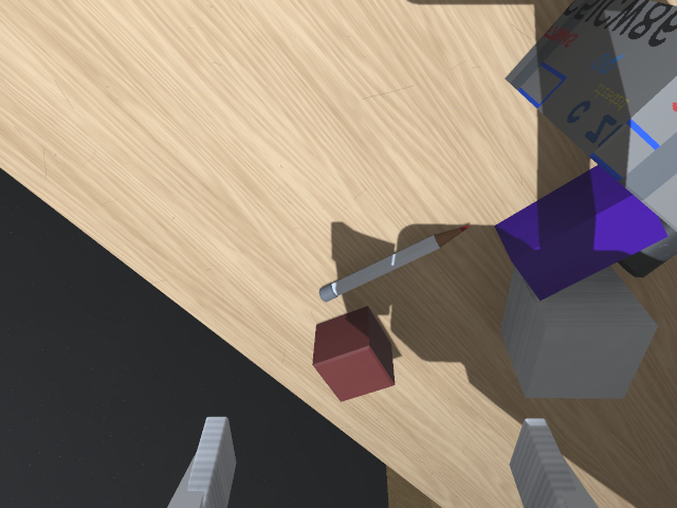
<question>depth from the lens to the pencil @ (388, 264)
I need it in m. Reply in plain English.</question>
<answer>0.26 metres, roughly.</answer>
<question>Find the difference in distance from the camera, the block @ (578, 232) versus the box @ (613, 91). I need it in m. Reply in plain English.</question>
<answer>My estimate is 0.07 metres.</answer>
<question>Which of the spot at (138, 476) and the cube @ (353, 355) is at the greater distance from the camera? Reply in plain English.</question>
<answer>It's the spot at (138, 476).</answer>
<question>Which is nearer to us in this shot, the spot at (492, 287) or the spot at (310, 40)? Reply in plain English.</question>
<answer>The spot at (310, 40), I think.</answer>
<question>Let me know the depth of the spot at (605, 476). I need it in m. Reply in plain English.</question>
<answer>The spot at (605, 476) sits about 0.38 metres away.</answer>
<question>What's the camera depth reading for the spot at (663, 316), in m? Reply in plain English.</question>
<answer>0.28 metres.</answer>
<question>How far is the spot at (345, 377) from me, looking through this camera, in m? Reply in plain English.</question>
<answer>The camera is 0.27 metres from the spot at (345, 377).</answer>
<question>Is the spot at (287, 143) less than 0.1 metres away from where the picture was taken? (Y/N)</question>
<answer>N</answer>
